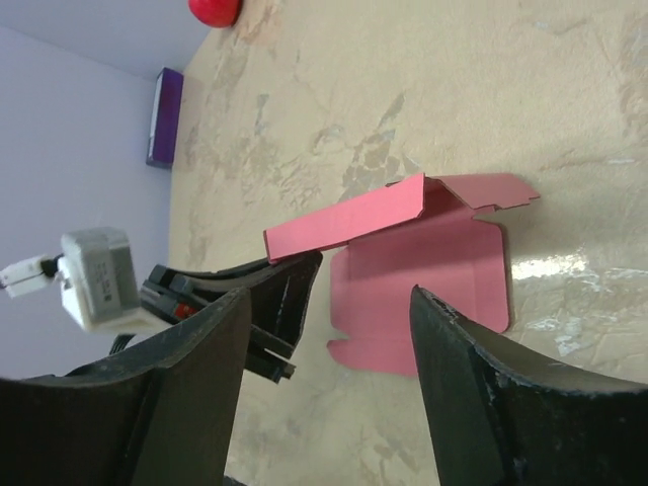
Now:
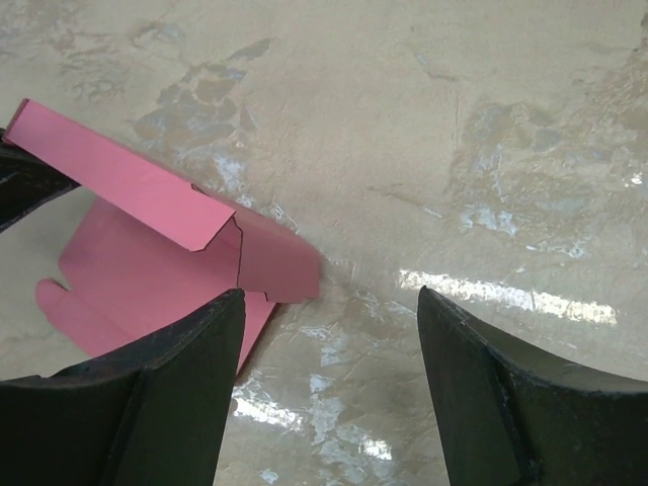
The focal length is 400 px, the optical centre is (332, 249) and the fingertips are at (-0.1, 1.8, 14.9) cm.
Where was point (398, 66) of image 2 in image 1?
[521, 46]
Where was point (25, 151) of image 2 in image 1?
[283, 257]
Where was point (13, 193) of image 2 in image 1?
[294, 292]
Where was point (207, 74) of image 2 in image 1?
[368, 147]
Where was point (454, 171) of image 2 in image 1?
[627, 108]
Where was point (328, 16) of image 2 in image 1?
[440, 46]
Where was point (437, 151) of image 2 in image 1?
[598, 99]
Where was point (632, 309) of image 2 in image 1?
out of view
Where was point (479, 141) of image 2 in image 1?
[645, 61]
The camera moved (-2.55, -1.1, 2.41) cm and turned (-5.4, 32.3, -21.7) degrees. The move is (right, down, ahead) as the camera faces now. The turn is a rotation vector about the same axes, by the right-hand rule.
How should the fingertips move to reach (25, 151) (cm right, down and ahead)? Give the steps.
Match in image 1: (283, 257)
Lens distortion: too large to triangulate
Estimated depth ≈ 20.5 cm
Right of the camera ≈ -16.0 cm
Down from the camera ≈ -5.1 cm
From the fingertips = (right, down, depth) − fingertips = (-16.0, -5.1, 20.5) − (-0.1, 1.8, 14.9) = (-15.9, -6.9, 5.6) cm
Is that point where the fingertips would close? no
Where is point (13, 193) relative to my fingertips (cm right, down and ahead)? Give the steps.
Match in image 1: (294, 292)
Lens distortion: too large to triangulate
Estimated depth ≈ 21.0 cm
Right of the camera ≈ -17.0 cm
Down from the camera ≈ -3.0 cm
From the fingertips = (right, down, depth) − fingertips = (-17.0, -3.0, 21.0) − (-0.1, 1.8, 14.9) = (-16.9, -4.8, 6.1) cm
Is that point where the fingertips would close? no
